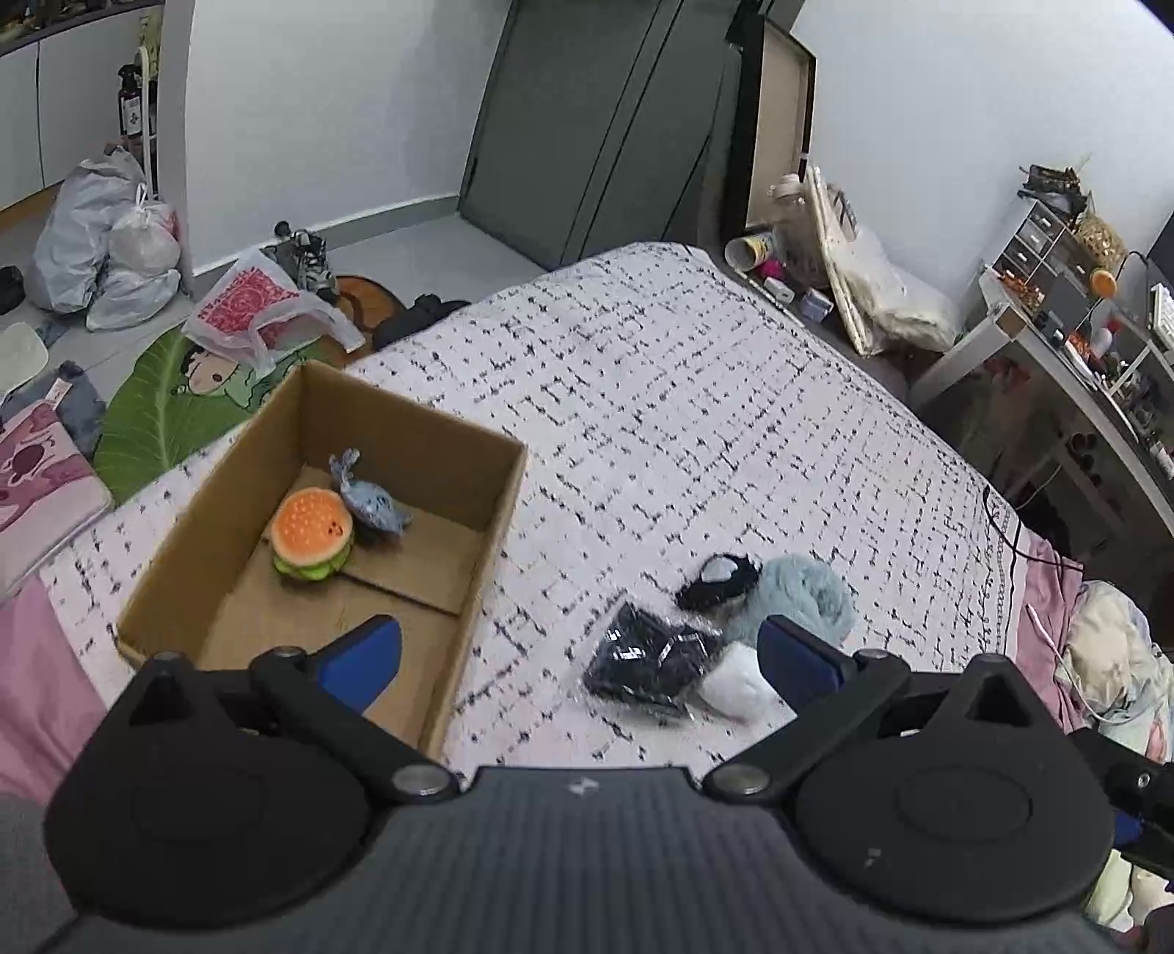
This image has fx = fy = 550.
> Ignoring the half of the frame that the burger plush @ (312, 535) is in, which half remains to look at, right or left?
right
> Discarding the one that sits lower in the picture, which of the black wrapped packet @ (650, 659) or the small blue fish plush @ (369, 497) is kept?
the small blue fish plush
